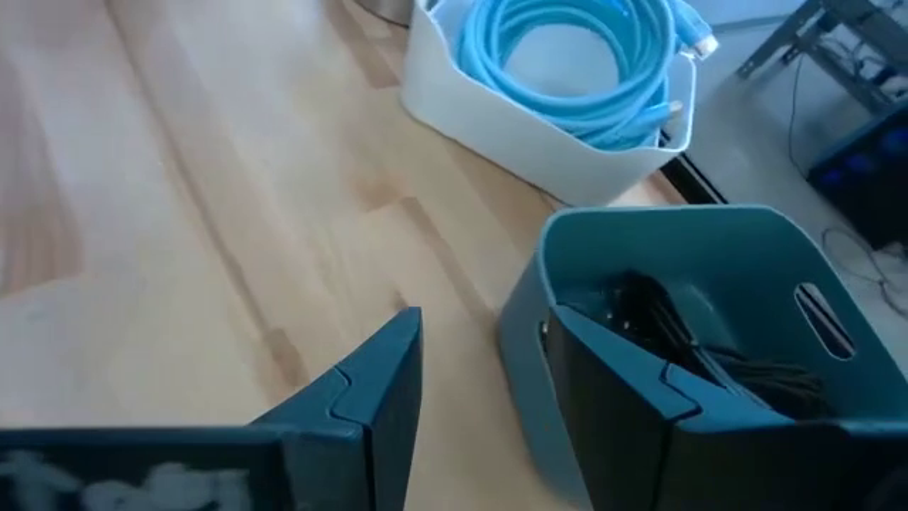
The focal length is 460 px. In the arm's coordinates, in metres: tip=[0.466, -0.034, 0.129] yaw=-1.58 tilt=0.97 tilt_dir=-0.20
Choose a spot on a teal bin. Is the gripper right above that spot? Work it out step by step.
Teal bin: at (732, 260)
Going straight down, the gripper lands at: (398, 447)
Error right in the picture ≈ 0.214 m
Error up in the picture ≈ 0.121 m
Picture right, in the arm's axes = (cos(yaw), sin(yaw)) = (cos(-1.58), sin(-1.58)) = (-0.009, -1.000)
Picture up, in the arm's axes = (-sin(yaw), cos(yaw)) = (1.000, -0.009)
Move = error right × picture right + error up × picture up = 0.214 × (-0.009, -1.000) + 0.121 × (1.000, -0.009) = (0.119, -0.215) m
New position = tip + move = (0.466, -0.034) + (0.119, -0.215) = (0.585, -0.249) m
Length of the move = √(0.119² + (-0.215)²) = 0.246 m
Lined up (within 0.02 m)? 0.246 ≥ 0.02, so no
